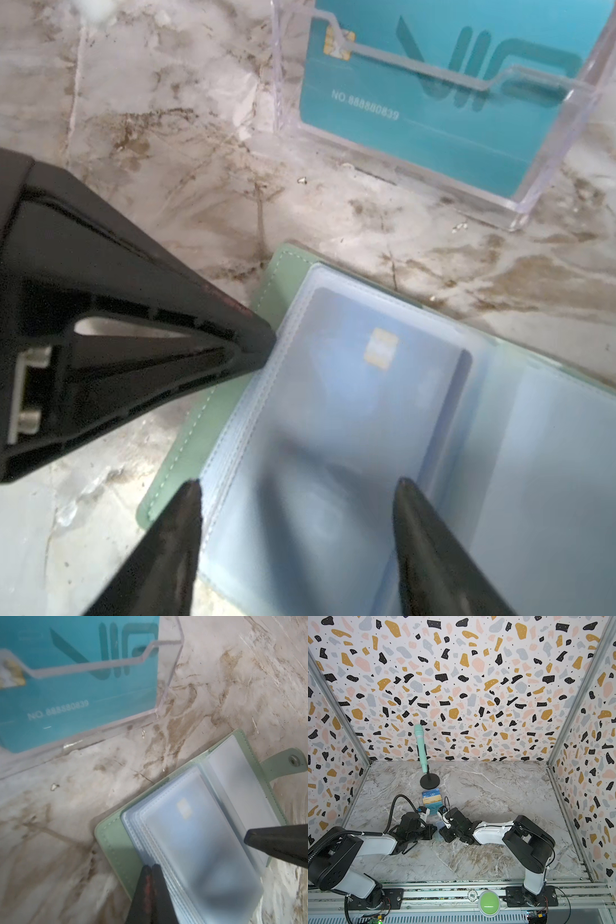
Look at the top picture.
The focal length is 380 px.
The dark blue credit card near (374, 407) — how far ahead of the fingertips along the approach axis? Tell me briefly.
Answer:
29 millimetres.
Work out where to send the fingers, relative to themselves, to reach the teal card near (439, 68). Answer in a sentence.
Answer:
Head 44 millimetres right, 91 millimetres up and 66 millimetres forward.
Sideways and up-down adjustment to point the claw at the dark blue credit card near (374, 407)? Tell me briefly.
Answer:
Approximately 26 millimetres right and 1 millimetre up.
